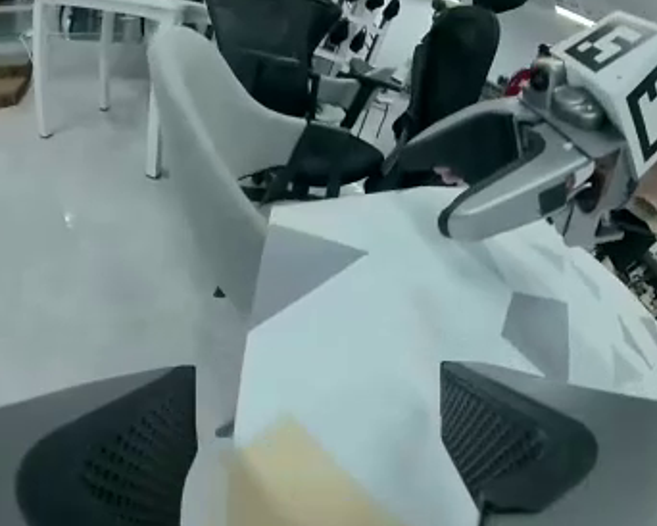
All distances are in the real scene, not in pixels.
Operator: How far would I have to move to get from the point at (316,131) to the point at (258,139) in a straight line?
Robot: ~6.4 in
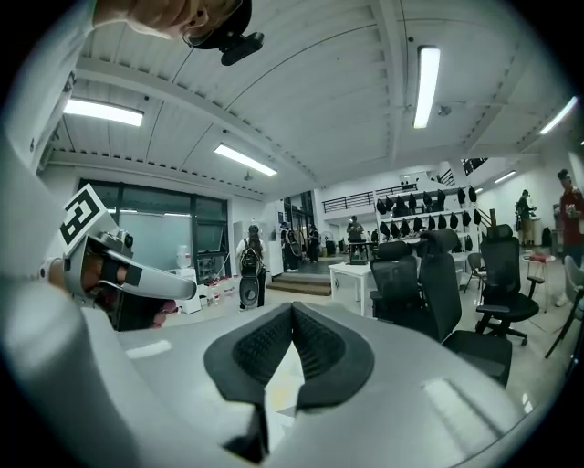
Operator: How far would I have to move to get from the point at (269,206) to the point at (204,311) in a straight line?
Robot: ~145.7 in
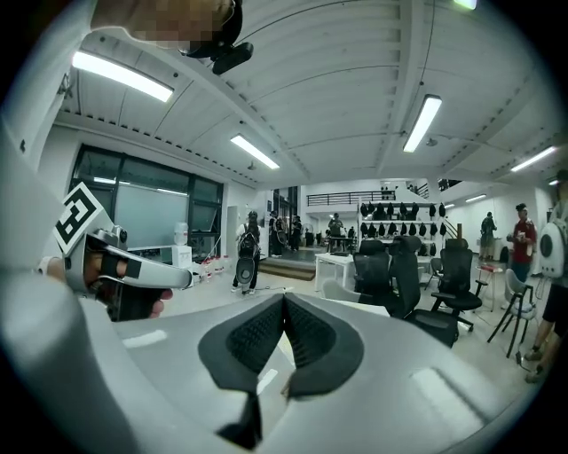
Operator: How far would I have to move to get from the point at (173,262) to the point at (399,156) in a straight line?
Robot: ~208.1 in
